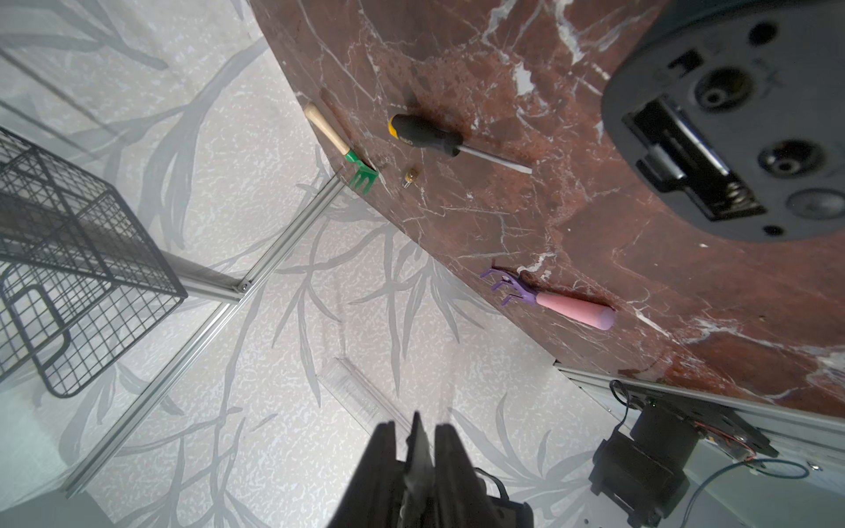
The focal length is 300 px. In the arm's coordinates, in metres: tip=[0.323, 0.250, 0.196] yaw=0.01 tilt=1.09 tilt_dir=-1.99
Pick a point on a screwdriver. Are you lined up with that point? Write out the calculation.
Screwdriver: pixel (415, 130)
Spot straight below the gripper: (638, 118)
Gap right in the image ≈ -0.130 m
Gap up in the image ≈ -0.170 m
Image right, in the arm's axes = (cos(yaw), sin(yaw)) = (cos(0.01), sin(0.01)) = (1.000, 0.010)
Image up, in the arm's axes = (-sin(yaw), cos(yaw)) = (-0.010, 1.000)
Move = gap right × image right + gap up × image up = -0.130 × (1.000, 0.010) + (-0.170) × (-0.010, 1.000) = (-0.128, -0.171) m
Target = tip + move = (0.323, 0.250) + (-0.128, -0.171) = (0.195, 0.079) m
Length of the move = √((-0.128)² + (-0.171)²) = 0.214 m
Lined up (within 0.02 m)? 0.214 ≥ 0.02, so no
